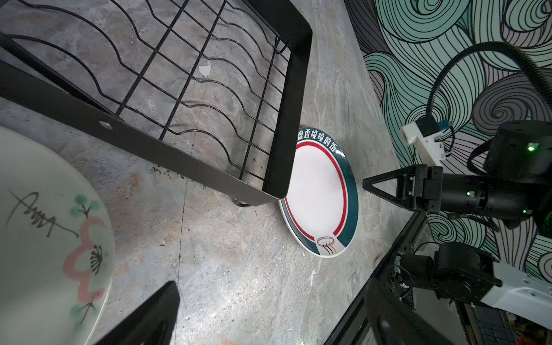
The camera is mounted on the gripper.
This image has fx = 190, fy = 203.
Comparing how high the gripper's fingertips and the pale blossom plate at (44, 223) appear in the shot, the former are lower.
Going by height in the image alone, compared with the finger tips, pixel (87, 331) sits lower.
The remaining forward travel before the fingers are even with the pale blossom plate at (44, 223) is 5.2 centimeters.
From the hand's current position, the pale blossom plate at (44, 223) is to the left.
